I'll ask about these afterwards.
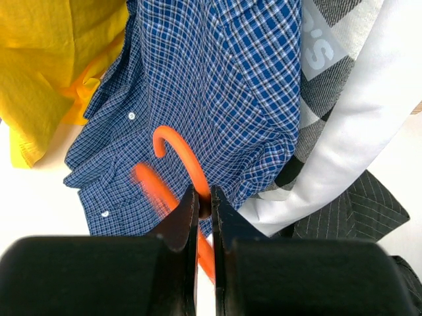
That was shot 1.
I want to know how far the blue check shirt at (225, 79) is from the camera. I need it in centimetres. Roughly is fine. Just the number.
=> 15
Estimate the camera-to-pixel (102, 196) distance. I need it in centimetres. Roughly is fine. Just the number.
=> 41
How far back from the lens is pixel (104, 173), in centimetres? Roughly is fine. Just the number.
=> 41
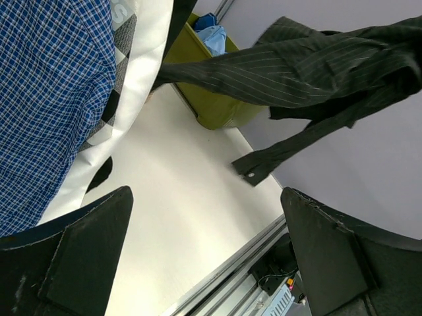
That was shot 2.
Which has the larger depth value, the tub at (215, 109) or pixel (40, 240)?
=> tub at (215, 109)
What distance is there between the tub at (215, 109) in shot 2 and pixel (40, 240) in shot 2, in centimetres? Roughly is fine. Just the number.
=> 68
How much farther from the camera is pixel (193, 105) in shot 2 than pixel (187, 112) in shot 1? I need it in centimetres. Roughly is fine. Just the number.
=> 55
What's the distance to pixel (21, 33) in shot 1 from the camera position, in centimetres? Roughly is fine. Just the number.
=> 27
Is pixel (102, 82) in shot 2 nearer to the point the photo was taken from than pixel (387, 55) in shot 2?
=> Yes.
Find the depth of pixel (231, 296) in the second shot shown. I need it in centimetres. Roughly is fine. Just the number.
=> 50
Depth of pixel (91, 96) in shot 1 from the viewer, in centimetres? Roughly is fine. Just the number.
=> 44
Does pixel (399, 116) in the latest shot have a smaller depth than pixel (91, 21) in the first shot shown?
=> No.
